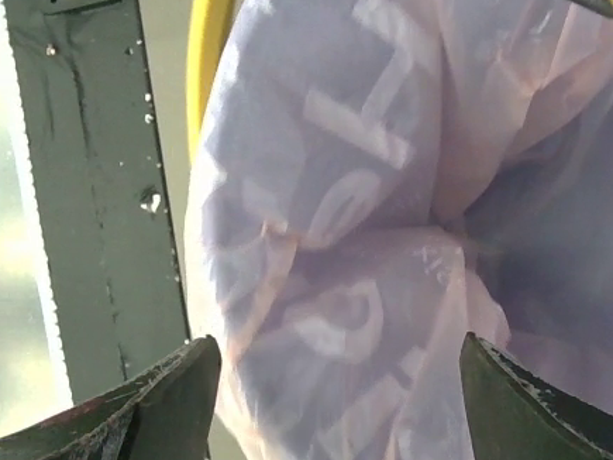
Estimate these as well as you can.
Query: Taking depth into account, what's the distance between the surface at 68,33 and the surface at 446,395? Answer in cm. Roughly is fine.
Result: Roughly 45 centimeters.
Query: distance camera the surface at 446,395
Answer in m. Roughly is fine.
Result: It's roughly 0.17 meters from the lens.
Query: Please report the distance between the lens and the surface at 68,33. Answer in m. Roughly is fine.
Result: About 0.48 meters.
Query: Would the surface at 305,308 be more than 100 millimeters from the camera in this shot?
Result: Yes
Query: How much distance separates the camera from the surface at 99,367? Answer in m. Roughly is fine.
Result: The surface at 99,367 sits about 0.48 meters away.
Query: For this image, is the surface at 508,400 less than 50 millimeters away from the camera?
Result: No
